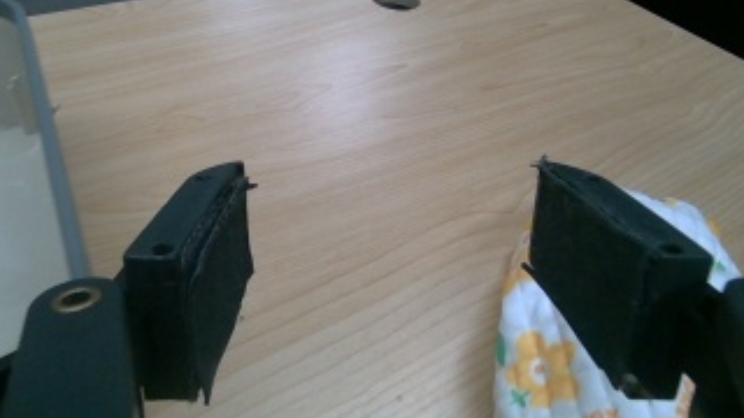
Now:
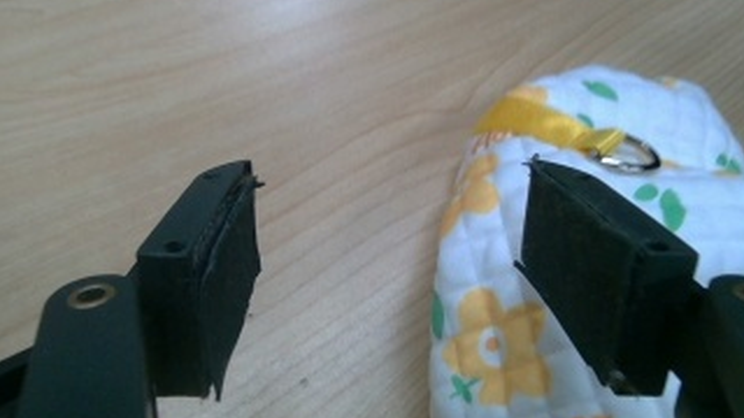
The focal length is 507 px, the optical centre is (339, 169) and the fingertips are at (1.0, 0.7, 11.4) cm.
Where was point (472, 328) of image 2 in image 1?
[525, 358]
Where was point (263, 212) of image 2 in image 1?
[365, 276]
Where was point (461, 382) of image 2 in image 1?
[517, 393]
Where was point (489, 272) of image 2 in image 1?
[537, 321]
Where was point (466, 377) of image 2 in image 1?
[521, 390]
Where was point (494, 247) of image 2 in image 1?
[540, 304]
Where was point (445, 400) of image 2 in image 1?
[506, 406]
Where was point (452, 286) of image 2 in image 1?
[511, 329]
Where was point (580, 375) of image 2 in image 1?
[598, 385]
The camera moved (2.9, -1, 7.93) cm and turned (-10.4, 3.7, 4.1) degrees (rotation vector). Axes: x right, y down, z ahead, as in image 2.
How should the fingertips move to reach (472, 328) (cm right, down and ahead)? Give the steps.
In image 1: (525, 358)
Lens distortion: small
With the camera's turn undone = (525, 358) rotated by (10.4, -3.7, -4.1) degrees = (490, 245)
Disparity in y = 245 - 328 = -83 px
Pixels from centre = 245 - 169 = 76 px
Depth = (focal length * move down - pixels from centre * move ahead) / disparity = (507 * (-1) - 76 * 7.93) / (-83) = (-507 - 602.68) / (-83) = -1109.68 / (-83) = 13.4 cm
Right of the camera = (x - centre x) * depth / focal length = (472 - 339) * 13.4 / 507 = 3.5 cm
Down from the camera = (y - centre y) * depth / focal length = (328 - 169) * 13.4 / 507 = 4.2 cm
From the fingertips = (right, down, depth) - fingertips = (3.5, 4.2, 13.4) - (1.0, 0.7, 11.4) = (2.5, 3.5, 2.0) cm
Between the fingers? no
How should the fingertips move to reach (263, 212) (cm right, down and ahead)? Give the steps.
In image 1: (365, 276)
Lens distortion: small
With the camera's turn undone = (365, 276) rotated by (10.4, -3.7, -4.1) degrees = (336, 181)
Disparity in x = 336 - 263 = 73 px
Pixels from centre = 336 - 339 = -3 px
Depth = (focal length * move right - pixels from centre * move ahead) / disparity = (507 * 2.9 - (-3) * 7.93) / 73 = (1470.3 - (-23.79)) / 73 = 1494.09 / 73 = 20.5 cm
Right of the camera = (x - centre x) * depth / focal length = (263 - 339) * 20.5 / 507 = -3.1 cm
Down from the camera = (y - centre y) * depth / focal length = (212 - 169) * 20.5 / 507 = 1.7 cm
From the fingertips = (right, down, depth) - fingertips = (-3.1, 1.7, 20.5) - (1.0, 0.7, 11.4) = (-4.1, 1.0, 9.1) cm
Between the fingers? no
